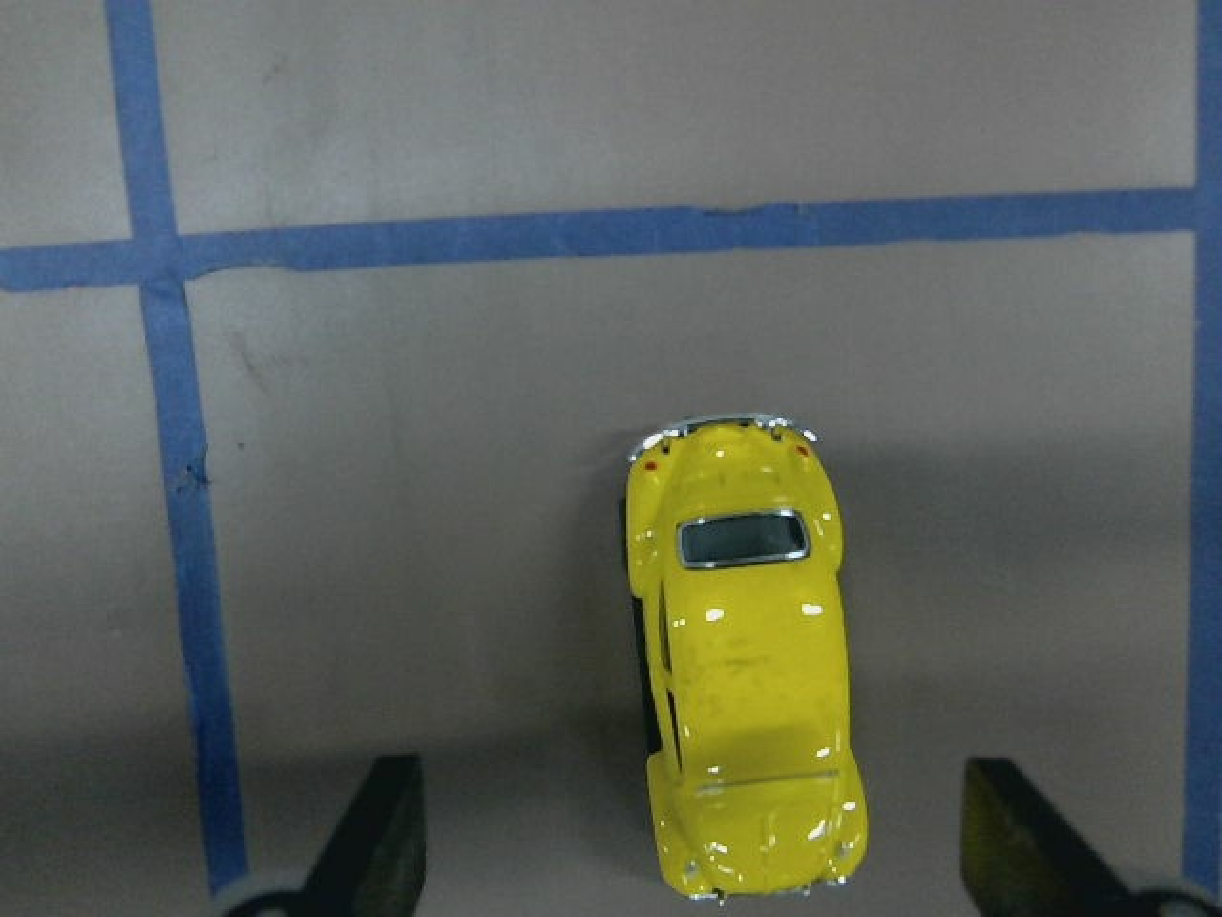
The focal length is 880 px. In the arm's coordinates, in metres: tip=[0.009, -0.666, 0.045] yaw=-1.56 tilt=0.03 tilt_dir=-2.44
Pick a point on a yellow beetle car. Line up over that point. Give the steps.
Yellow beetle car: at (732, 516)
Where the gripper would land: (679, 752)
Gap right in the image ≈ 0.011 m
Gap up in the image ≈ 0.045 m
Image right, in the arm's axes = (cos(yaw), sin(yaw)) = (cos(-1.56), sin(-1.56)) = (0.011, -1.000)
Image up, in the arm's axes = (-sin(yaw), cos(yaw)) = (1.000, 0.011)
Move = gap right × image right + gap up × image up = 0.011 × (0.011, -1.000) + 0.045 × (1.000, 0.011) = (0.045, -0.011) m
New position = tip + move = (0.009, -0.666) + (0.045, -0.011) = (0.054, -0.677) m
Distance to move = √(0.045² + (-0.011)²) = 0.046 m
Lined up already (within 0.02 m)? 0.046 ≥ 0.02, so no
